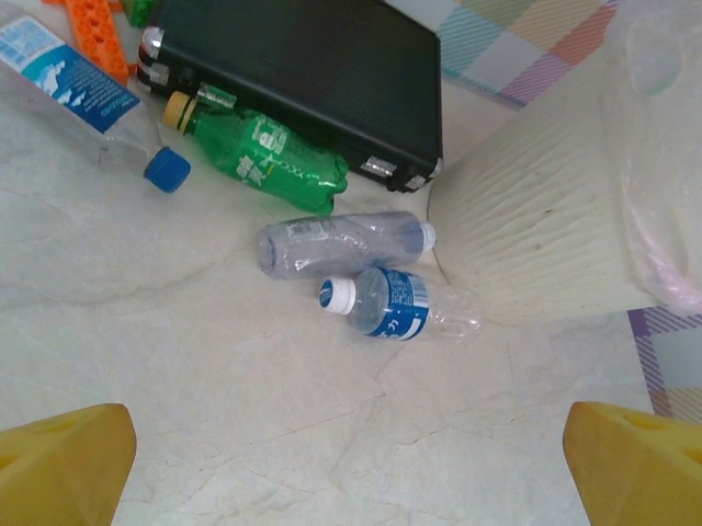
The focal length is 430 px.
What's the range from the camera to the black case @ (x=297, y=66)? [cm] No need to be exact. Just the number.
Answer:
39
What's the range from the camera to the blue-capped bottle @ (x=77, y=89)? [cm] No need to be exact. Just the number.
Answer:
29
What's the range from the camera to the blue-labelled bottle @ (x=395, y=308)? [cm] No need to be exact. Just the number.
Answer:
36
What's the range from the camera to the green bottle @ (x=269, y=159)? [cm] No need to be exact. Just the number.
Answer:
35
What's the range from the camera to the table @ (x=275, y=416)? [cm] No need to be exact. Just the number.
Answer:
35
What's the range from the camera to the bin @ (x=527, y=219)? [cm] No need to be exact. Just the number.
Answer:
38
